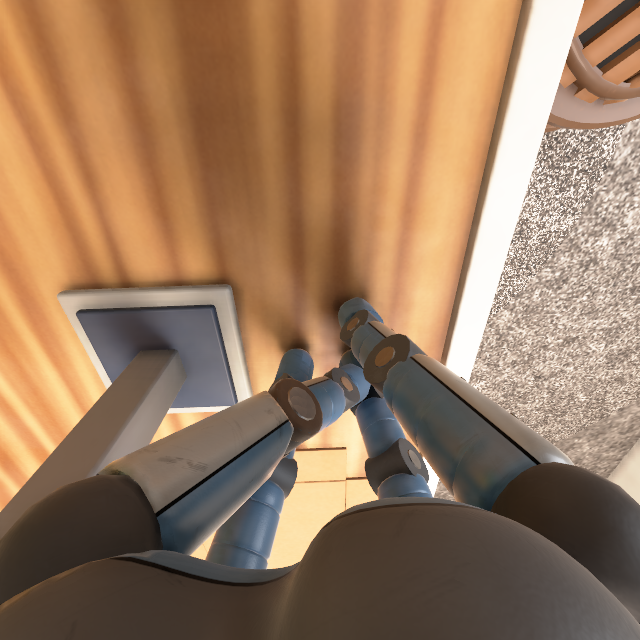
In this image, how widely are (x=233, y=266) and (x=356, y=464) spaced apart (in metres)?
0.21

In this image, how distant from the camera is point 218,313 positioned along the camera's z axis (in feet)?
0.56

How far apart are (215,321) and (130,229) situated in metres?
0.07

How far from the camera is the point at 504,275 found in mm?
1098

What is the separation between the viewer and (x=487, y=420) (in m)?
0.06

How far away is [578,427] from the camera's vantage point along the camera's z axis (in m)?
1.55

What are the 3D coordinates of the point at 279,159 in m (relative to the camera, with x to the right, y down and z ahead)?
(-0.020, -0.077, 0.138)

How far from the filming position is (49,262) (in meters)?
0.16

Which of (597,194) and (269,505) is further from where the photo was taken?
(597,194)

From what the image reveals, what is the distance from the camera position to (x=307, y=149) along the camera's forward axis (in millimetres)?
136

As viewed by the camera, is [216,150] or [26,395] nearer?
[216,150]

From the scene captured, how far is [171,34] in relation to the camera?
116mm

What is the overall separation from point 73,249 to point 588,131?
1.30 meters

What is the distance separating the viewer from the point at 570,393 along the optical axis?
55.96 inches

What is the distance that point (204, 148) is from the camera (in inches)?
5.33

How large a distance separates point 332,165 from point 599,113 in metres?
0.84

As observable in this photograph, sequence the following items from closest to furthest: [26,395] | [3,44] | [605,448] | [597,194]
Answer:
[3,44]
[26,395]
[597,194]
[605,448]

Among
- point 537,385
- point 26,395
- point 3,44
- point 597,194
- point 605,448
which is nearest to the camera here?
point 3,44

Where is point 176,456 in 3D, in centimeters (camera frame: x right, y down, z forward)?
(-2.9, 2.8, 5.8)

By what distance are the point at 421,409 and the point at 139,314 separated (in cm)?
16.1

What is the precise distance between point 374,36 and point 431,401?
143mm

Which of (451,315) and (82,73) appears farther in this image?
(451,315)

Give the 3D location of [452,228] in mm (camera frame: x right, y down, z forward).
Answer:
(72, -50, 157)
